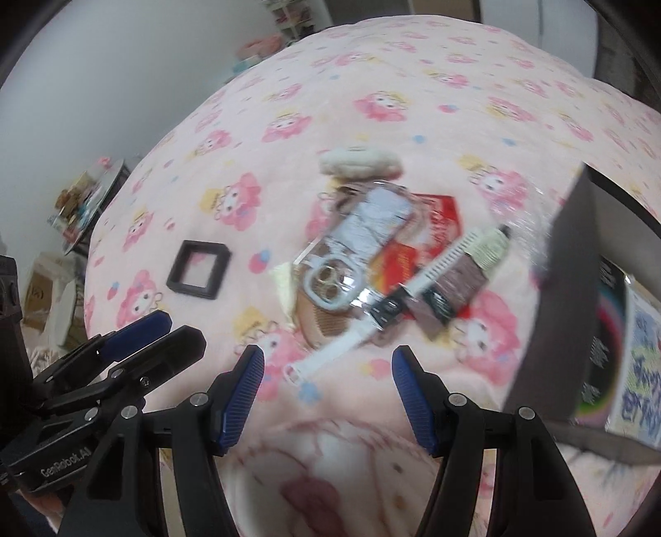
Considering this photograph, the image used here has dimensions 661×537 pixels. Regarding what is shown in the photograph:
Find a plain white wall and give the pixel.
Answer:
(136, 83)

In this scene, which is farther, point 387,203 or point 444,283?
point 387,203

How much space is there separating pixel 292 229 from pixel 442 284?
0.178 meters

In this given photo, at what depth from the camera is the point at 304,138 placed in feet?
1.127

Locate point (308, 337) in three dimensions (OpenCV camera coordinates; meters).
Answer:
(-0.018, 0.053, 0.243)

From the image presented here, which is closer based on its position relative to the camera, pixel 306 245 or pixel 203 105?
pixel 306 245

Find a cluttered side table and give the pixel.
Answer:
[89, 198]

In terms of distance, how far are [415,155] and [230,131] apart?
0.359 metres

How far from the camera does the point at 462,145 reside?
0.921 feet

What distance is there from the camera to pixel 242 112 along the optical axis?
44.4 centimetres

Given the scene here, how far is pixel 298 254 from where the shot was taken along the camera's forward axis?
0.280 metres

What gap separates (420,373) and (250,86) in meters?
0.760

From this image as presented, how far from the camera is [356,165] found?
271 mm

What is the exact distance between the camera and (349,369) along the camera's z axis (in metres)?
0.211

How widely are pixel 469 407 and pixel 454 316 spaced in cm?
16.0

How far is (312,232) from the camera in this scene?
28.5 cm

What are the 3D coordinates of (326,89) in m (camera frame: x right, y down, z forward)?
(0.000, -0.349, 0.364)

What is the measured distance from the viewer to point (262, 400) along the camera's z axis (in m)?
0.215
